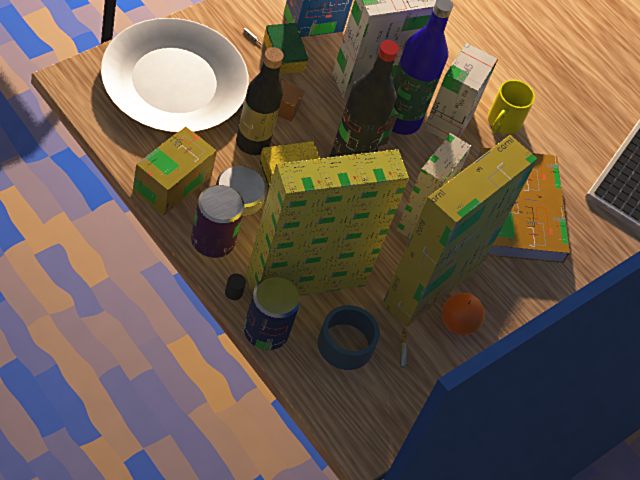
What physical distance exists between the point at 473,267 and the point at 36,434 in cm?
112.4

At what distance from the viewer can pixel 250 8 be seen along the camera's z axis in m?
2.646

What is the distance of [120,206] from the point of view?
3.368 m

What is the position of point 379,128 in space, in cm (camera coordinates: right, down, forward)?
(9.9, -18.5, 236.5)

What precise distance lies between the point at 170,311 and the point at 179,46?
2.804ft

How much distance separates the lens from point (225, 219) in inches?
88.13

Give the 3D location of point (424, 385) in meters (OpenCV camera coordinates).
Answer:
(0.167, 0.232, 2.268)

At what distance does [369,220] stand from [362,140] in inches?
9.84

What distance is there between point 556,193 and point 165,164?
0.691 meters

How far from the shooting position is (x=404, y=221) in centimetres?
239.7

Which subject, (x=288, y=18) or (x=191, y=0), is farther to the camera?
(x=191, y=0)

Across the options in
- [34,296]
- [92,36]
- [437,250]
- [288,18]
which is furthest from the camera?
[92,36]

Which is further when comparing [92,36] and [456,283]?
[92,36]

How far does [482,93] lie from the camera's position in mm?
2545

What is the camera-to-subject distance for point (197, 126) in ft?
8.019

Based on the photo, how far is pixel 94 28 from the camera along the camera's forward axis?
143.93 inches

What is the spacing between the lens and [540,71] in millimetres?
2696
